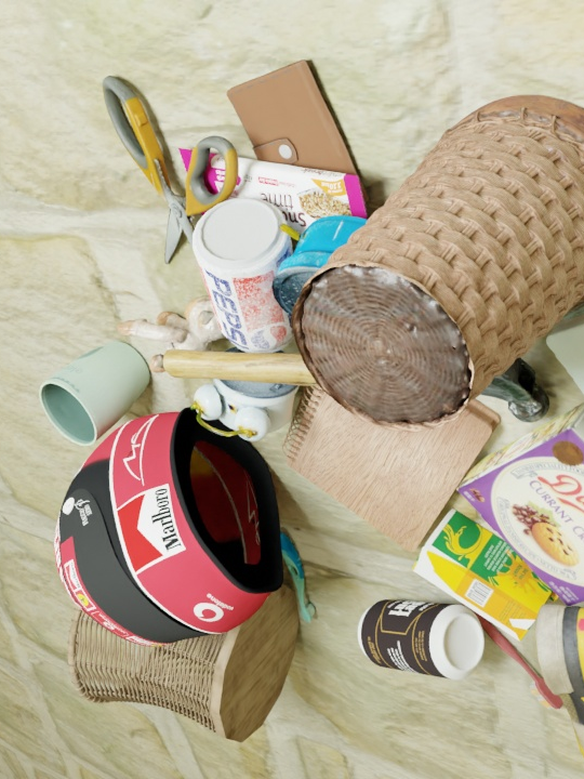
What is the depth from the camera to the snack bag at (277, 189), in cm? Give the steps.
Edge pixels: (208, 183), (366, 207)
Actual size across the view ≈ 13.2 cm
Size in pixels = sqrt((366 - 208)^2 + (207 - 183)^2) = 160 px
Focal length ≈ 990 px
Depth = focal length * actual size / size in pixels = 990 * 13.2 / 160 = 81.7 cm
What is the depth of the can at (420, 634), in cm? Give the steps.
Edge pixels: (357, 626), (484, 648)
Actual size across the view ≈ 13.1 cm
Size in pixels = sqrt((484 - 357)^2 + (648 - 626)^2) = 129 px
Depth = focal length * actual size / size in pixels = 990 * 13.1 / 129 = 100.5 cm
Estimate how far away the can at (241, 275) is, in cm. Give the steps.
Edge pixels: (226, 199), (279, 350)
Actual size across the view ≈ 13.6 cm
Size in pixels = sqrt((279 - 226)^2 + (350 - 199)^2) = 160 px
Depth = focal length * actual size / size in pixels = 990 * 13.6 / 160 = 84.2 cm
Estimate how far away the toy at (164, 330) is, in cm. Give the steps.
Edge pixels: (122, 334), (209, 300)
Actual size across the view ≈ 9.2 cm
Size in pixels = sqrt((209 - 122)^2 + (334 - 300)^2) = 93 px
Depth = focal length * actual size / size in pixels = 990 * 9.2 / 93 = 97.9 cm
